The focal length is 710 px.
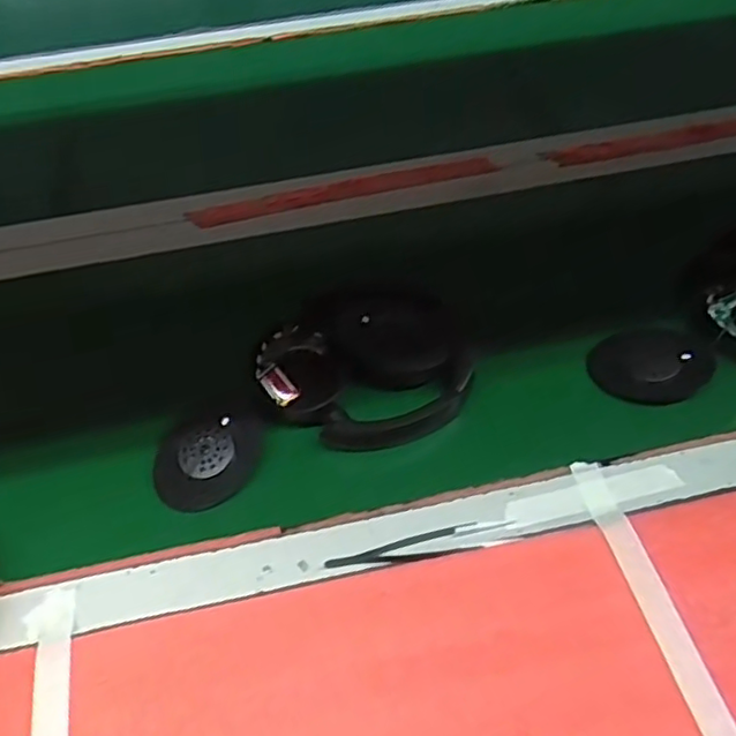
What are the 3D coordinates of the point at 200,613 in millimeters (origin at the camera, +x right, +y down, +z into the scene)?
(-102, 149, 431)

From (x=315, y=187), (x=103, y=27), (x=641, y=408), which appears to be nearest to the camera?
(x=641, y=408)

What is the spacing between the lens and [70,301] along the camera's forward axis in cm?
78.3

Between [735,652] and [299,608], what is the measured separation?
249 mm

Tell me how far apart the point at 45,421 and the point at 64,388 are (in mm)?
42

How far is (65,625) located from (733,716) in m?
0.384

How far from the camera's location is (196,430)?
19.67 inches

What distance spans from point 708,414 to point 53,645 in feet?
1.535

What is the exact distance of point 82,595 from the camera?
1.470 feet

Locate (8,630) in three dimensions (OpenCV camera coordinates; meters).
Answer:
(-0.221, 0.162, 0.437)

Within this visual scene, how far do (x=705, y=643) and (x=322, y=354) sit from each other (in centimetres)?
31.4

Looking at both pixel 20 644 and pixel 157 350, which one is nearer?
pixel 20 644

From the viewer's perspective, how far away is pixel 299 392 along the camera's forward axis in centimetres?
52.9

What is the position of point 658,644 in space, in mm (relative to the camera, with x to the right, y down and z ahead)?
(164, 156, 400)

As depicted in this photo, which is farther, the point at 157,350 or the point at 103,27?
the point at 103,27

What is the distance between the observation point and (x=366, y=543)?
1.487 feet

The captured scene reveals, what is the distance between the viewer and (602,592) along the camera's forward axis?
0.421 metres

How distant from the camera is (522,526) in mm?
464

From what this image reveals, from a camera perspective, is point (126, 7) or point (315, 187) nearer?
point (315, 187)

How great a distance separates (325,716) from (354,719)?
0.016 meters

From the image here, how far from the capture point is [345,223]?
71.3 centimetres

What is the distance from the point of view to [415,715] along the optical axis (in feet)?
1.268

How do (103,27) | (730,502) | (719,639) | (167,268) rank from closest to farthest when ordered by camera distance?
(719,639)
(730,502)
(167,268)
(103,27)
